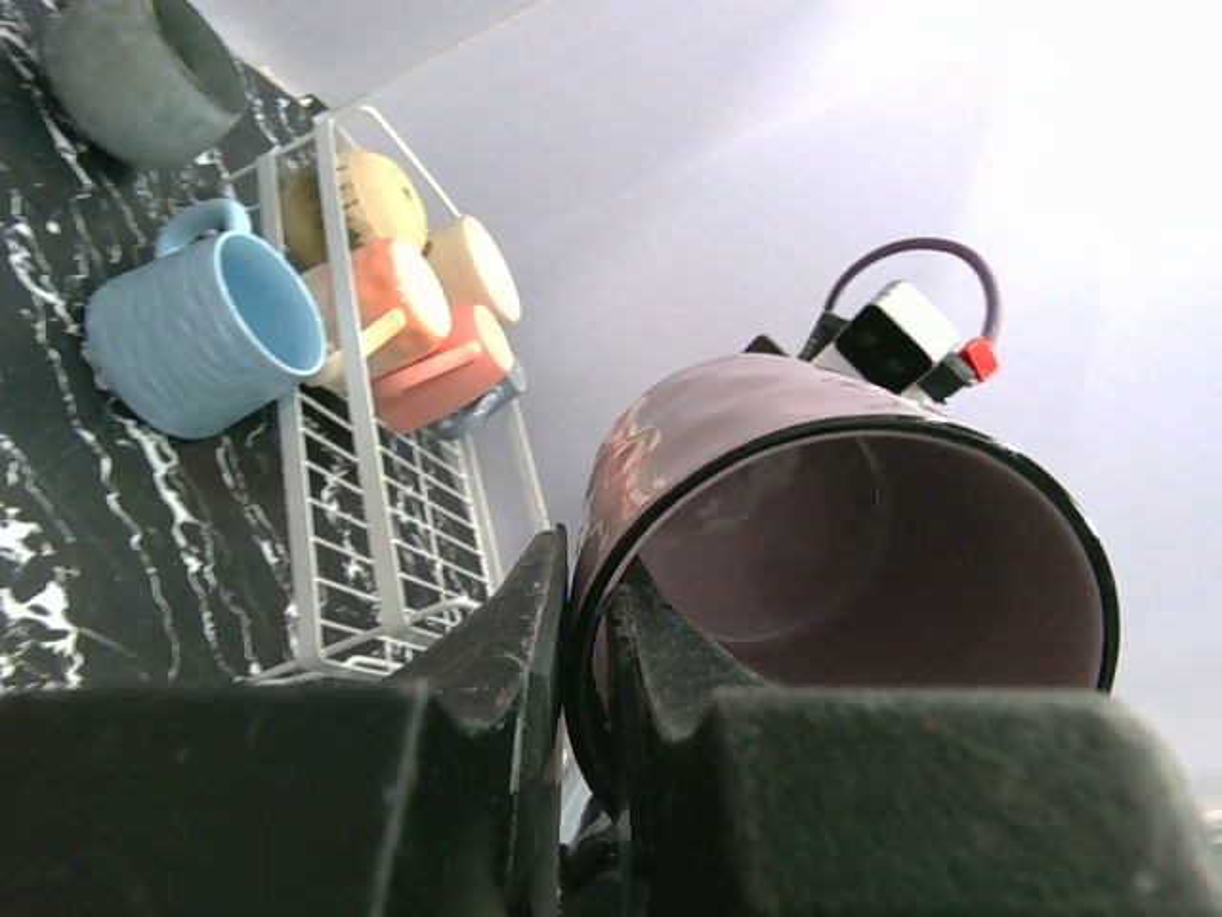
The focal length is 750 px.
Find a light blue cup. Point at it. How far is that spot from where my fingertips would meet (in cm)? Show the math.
Where the fingertips would meet: pixel (588, 559), depth ~ 14.9 cm
Light blue cup: pixel (205, 333), depth ~ 38.7 cm
Ahead = object depth - fingertip depth = 38.7 - 14.9 = 23.8 cm
Right of the fingertips ~ -20.2 cm
Down from the fingertips ~ -8.7 cm
Distance = sqrt(ahead**2 + right**2 + down**2) = sqrt(23.8**2 + (-20.2)**2 + (-8.7)**2) = 32.4 cm
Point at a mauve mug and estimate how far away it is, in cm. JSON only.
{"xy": [854, 539], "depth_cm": 18.3}
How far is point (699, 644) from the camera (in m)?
0.093
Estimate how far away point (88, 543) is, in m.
0.352
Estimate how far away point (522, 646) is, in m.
0.091
